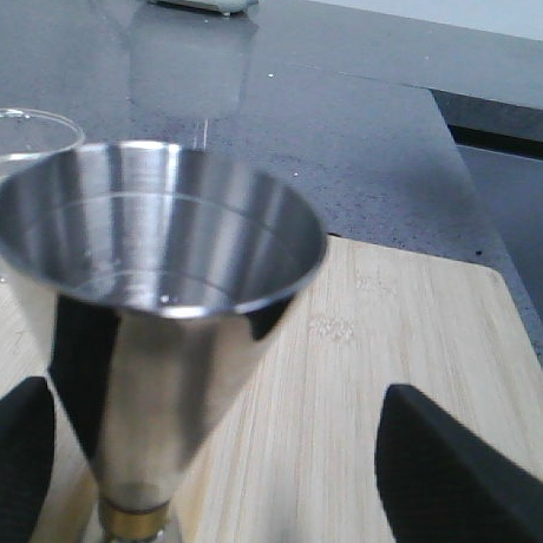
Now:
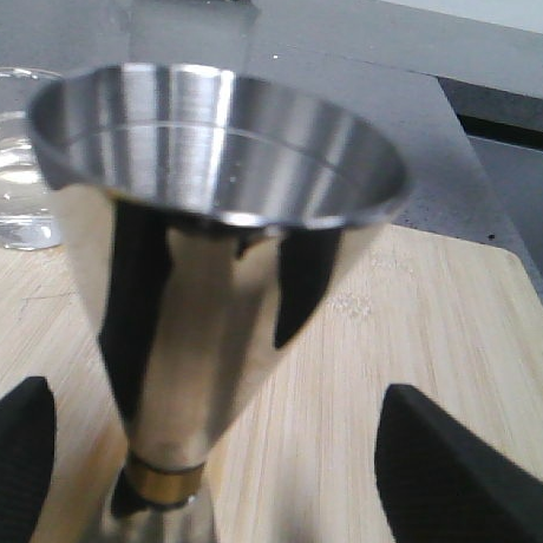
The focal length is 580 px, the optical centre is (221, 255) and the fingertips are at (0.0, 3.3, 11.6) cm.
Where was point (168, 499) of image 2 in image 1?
[138, 535]
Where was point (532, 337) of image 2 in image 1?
[511, 356]
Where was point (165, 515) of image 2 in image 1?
out of view
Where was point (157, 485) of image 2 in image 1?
[127, 523]
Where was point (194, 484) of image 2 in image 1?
[162, 520]
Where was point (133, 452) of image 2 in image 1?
[103, 495]
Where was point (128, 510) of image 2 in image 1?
out of view
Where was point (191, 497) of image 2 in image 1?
[160, 531]
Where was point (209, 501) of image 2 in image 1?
[177, 533]
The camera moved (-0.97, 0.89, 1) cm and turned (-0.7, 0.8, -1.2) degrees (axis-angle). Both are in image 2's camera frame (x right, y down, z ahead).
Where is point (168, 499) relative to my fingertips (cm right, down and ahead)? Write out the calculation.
Match in image 1: (138, 535)
Lens distortion: small
Corrected for the turn = (138, 535) rotated by (0.7, -0.8, 1.2) degrees = (124, 525)
Shift in x = 124 - 168 = -44 px
Pixels from centre = 124 - 221 = -97 px
Depth = (focal length * move right - pixels from centre * move ahead) / shift = (580 * (-0.97) - (-97) * 1) / (-44) = (-562.6 - (-97)) / (-44) = -465.6 / (-44) = 10.6 cm
Right of the camera = (x - centre x) * depth / focal length = (168 - 221) * 10.6 / 580 = -1.0 cm
Down from the camera = (y - centre y) * depth / focal length = (499 - 255) * 10.6 / 580 = 4.5 cm
Offset = (right, down, depth) - fingertips = (-1.0, 4.5, 10.6) - (0.0, 3.3, 11.6) = (-1.0, 1.2, -1.0) cm
Between the fingers? yes
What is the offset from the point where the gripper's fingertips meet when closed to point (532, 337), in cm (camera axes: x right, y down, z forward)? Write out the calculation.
Match in image 1: (511, 356)
Lens distortion: small
Corrected for the turn = (511, 356) rotated by (0.7, -0.8, 1.2) degrees = (498, 354)
Shift in x = 498 - 532 = -34 px
Pixels from centre = 498 - 221 = 277 px
Depth = (focal length * move right - pixels from centre * move ahead) / shift = (580 * (-0.97) - 277 * 1) / (-34) = (-562.6 - 277) / (-34) = -839.6 / (-34) = 24.7 cm
Right of the camera ~ 13.1 cm
Down from the camera ~ 3.4 cm
Offset = (right, down, depth) - fingertips = (13.1, 3.4, 24.7) - (0.0, 3.3, 11.6) = (13.1, 0.1, 13.1) cm
Between the fingers? no
